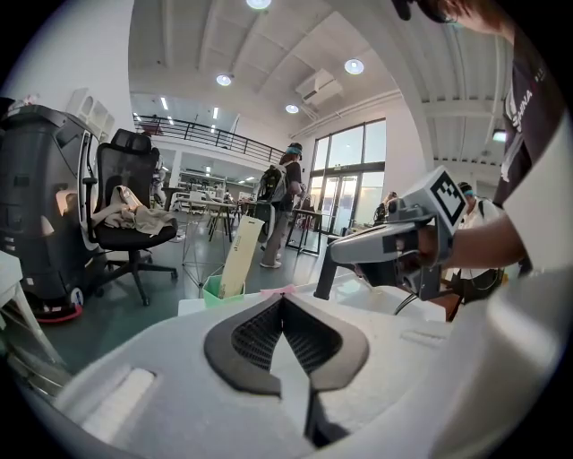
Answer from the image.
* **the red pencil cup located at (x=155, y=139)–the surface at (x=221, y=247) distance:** Not visible
* **cup pixel:** (x=210, y=290)
* **distance camera to the surface at (x=338, y=154):** 16 feet
